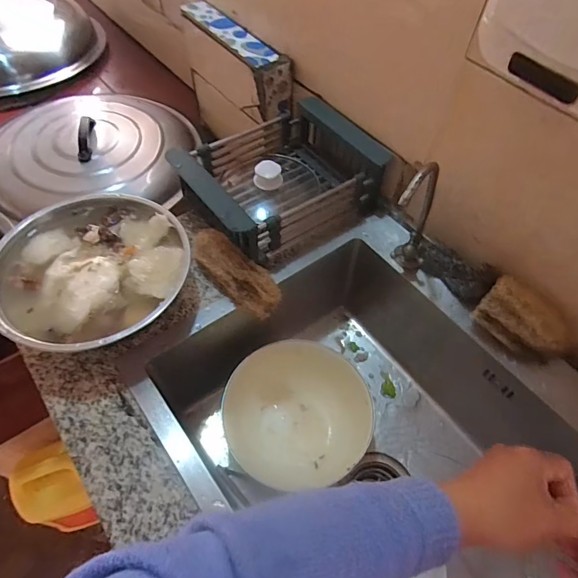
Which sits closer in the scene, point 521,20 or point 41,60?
point 521,20

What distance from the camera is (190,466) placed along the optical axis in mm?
445

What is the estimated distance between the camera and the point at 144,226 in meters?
0.55

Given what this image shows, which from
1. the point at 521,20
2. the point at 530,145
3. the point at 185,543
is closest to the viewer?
the point at 185,543

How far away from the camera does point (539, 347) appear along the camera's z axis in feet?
1.64

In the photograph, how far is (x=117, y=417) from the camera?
472 millimetres

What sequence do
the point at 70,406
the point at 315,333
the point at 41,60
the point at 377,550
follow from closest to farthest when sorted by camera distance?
the point at 377,550 < the point at 70,406 < the point at 315,333 < the point at 41,60

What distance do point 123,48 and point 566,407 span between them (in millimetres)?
1205

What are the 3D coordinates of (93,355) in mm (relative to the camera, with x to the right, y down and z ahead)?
(-234, 79, 512)

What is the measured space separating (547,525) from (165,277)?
421 mm

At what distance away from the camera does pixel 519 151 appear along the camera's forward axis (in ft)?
1.46

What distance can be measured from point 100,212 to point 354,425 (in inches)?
18.00

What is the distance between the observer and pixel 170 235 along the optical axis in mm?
548

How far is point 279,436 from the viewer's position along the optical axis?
0.62 m

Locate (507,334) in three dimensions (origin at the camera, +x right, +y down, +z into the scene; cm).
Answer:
(26.4, 5.5, 51.6)

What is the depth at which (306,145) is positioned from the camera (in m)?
0.69

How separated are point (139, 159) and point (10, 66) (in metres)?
0.43

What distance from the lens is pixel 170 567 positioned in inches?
7.54

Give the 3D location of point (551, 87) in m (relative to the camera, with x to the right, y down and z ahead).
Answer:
(0.214, -0.164, 0.349)

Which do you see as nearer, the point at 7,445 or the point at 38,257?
the point at 38,257

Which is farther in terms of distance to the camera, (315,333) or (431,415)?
(315,333)

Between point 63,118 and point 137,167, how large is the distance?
0.17 meters

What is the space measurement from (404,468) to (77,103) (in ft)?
2.97
